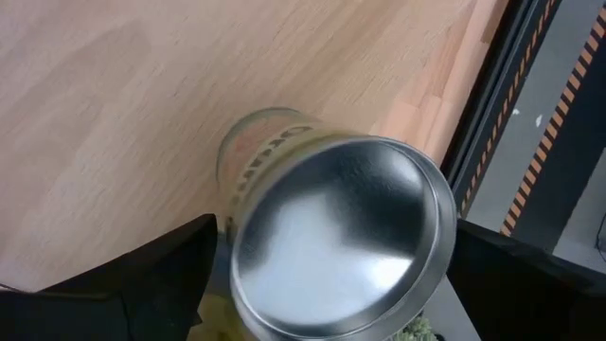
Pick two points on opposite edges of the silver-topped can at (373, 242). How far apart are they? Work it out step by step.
Physical size ≈ 6.9 cm
Edge pixels: (234, 231), (453, 249)
Size in pixels = √((453 − 234)² + (249 − 231)²) = 220 px
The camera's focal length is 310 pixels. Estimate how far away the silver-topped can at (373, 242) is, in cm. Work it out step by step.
Distance from the camera = focal length × physical size / size in pixels = 310 × 6.9 / 220 = 9.7 cm
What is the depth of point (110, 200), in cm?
15.5
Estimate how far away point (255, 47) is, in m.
0.160
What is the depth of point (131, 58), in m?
0.142
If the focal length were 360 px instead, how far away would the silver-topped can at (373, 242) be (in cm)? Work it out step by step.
Distance from the camera = focal length × physical size / size in pixels = 360 × 6.9 / 220 = 11.3 cm
